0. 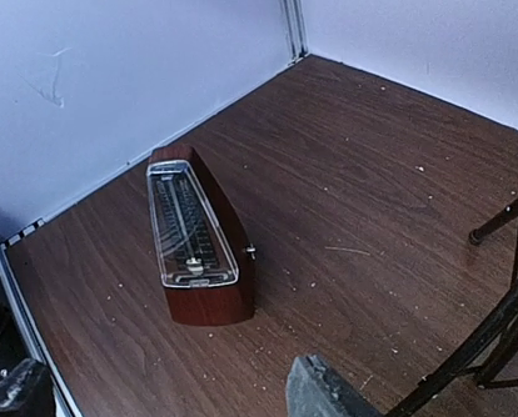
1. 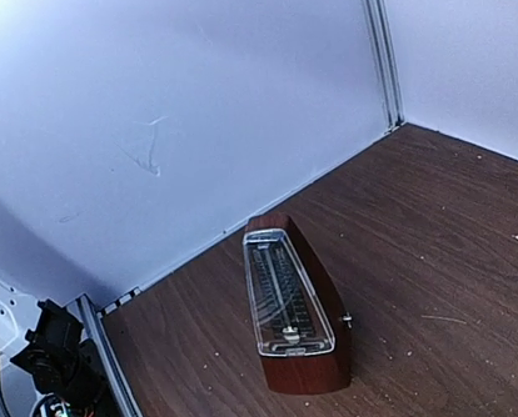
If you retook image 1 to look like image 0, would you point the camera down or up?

Down

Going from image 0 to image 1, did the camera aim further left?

Yes

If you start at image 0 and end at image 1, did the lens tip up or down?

Up

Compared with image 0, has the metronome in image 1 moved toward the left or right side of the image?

Right

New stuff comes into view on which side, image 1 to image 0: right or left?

Right

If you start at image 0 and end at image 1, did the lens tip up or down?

Up

